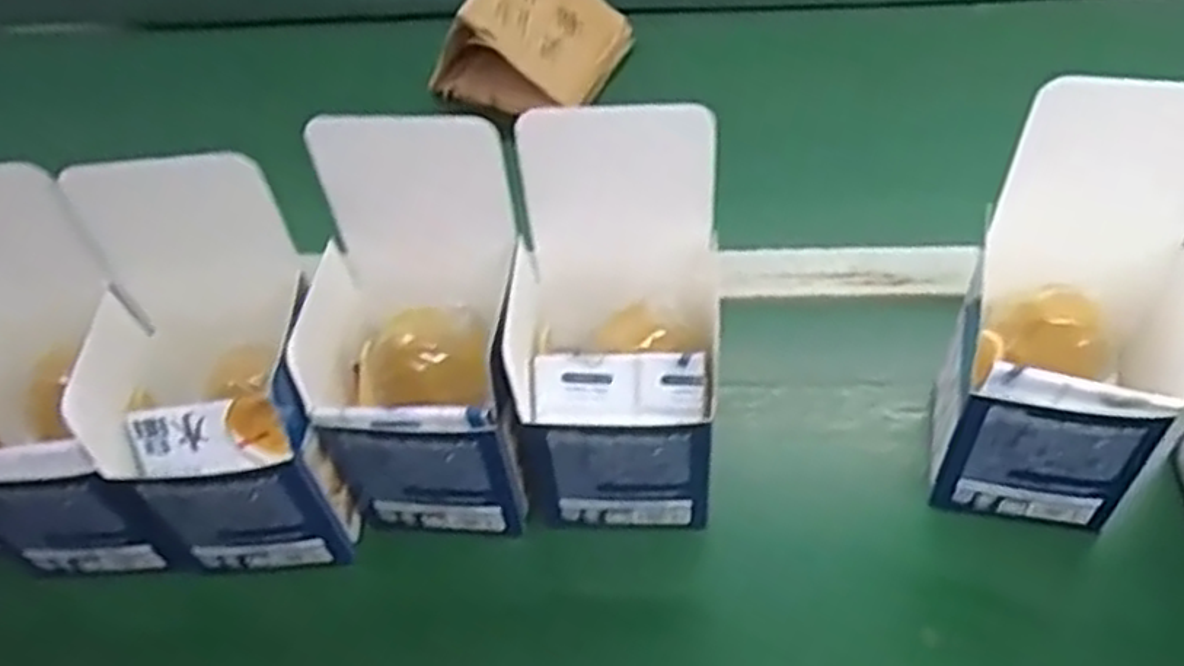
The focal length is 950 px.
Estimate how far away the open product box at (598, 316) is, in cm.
42.1
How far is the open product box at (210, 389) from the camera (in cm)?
41.7
